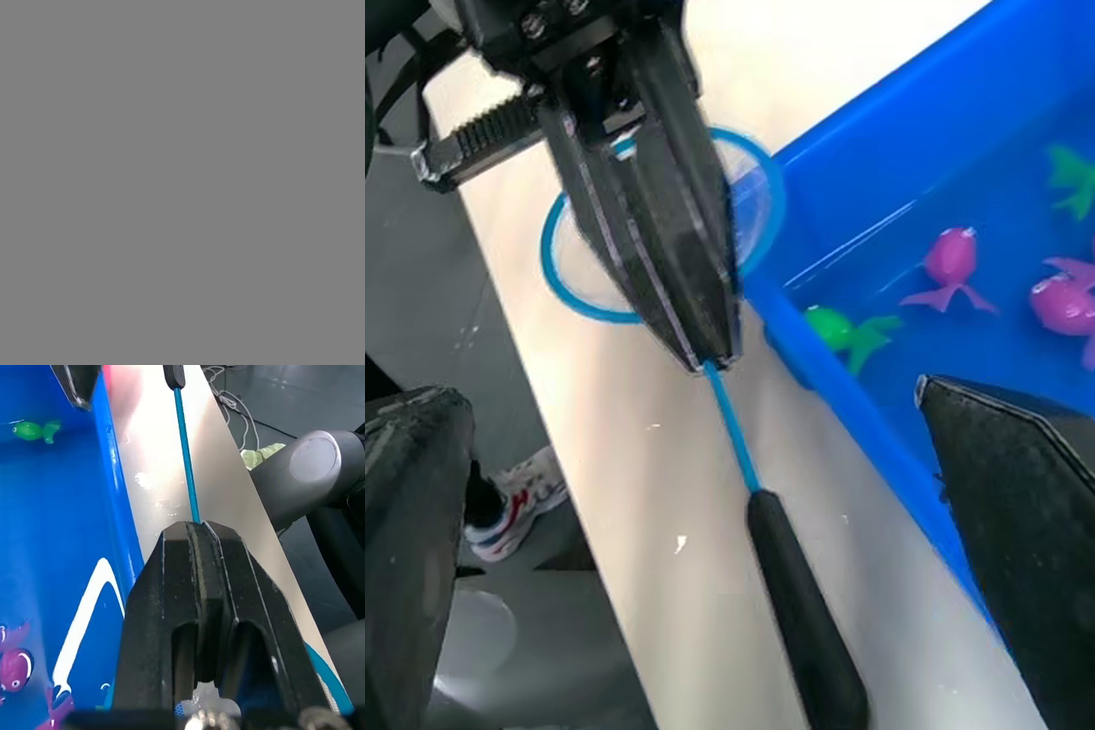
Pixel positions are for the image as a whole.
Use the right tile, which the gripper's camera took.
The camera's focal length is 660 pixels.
From where this photo was taken, how far away is the point at (835, 202), in cm? Answer in JSON.
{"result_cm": 27.3}
How far are the point at (583, 402) and the point at (701, 700) from each other, in cm? Answer in JSON.
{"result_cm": 16.1}
From this vantage point, how far off is the point at (701, 700), in cm? Answer in JSON.
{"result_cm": 24.4}
Straight-line distance, the point at (1025, 187) to the point at (838, 600), in cm? Answer in JSON.
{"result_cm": 18.6}
camera to the point at (1025, 187) distance pls
I need it in cm. Answer in JSON.
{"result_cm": 28.9}
How far is the point at (806, 542) from where the picture was taken, in cm? Answer in JSON.
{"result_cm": 25.8}
What's the distance from my viewpoint to the point at (583, 402), in cm? Answer in JSON.
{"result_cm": 34.6}
